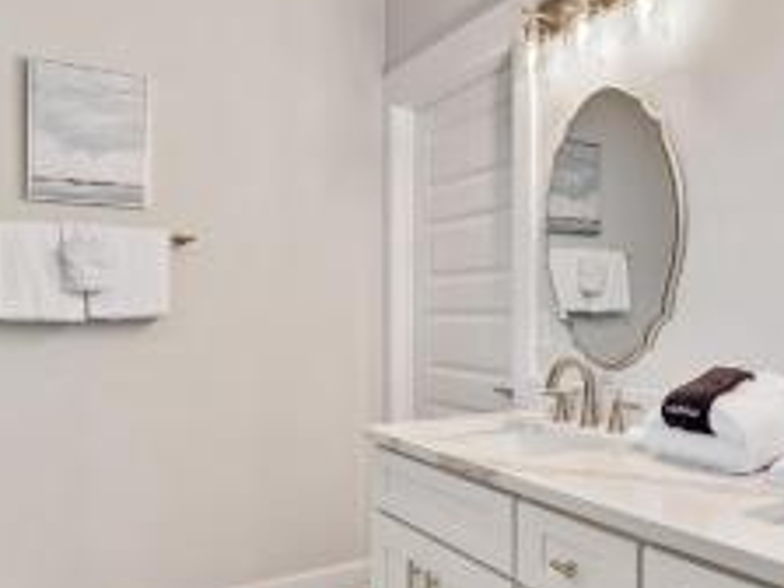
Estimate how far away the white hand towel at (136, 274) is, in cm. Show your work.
Edge pixels: (130, 226), (130, 321)
Real span ~ 30.4 cm
Span in pixels = 321 - 226 = 95 px
Focal length ~ 750 px
Distance from the camera = focal length * real span / span in pixels = 750 * 30.4 / 95 = 240.0 cm
